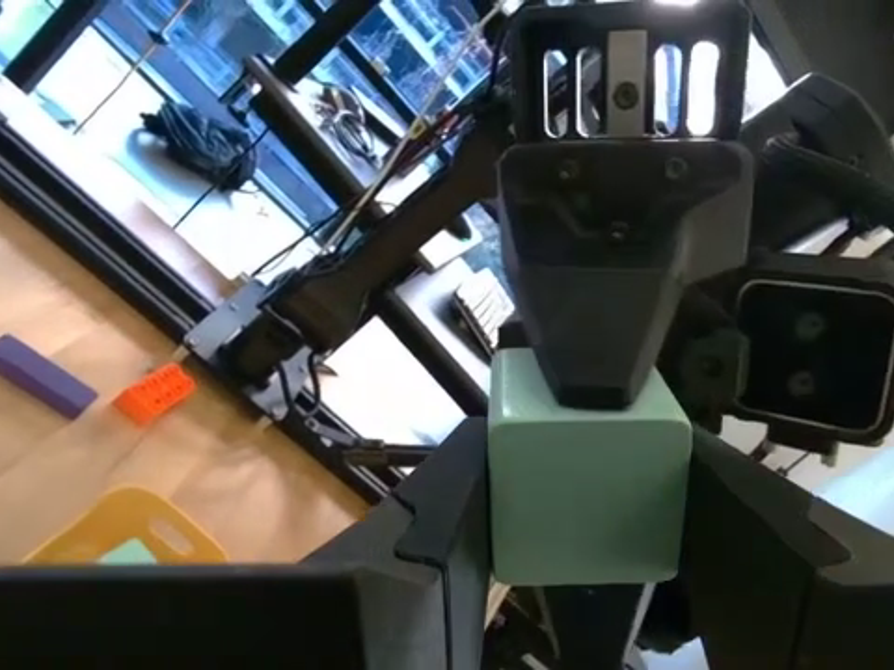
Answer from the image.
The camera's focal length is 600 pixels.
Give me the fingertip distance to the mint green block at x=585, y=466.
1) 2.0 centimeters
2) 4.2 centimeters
1
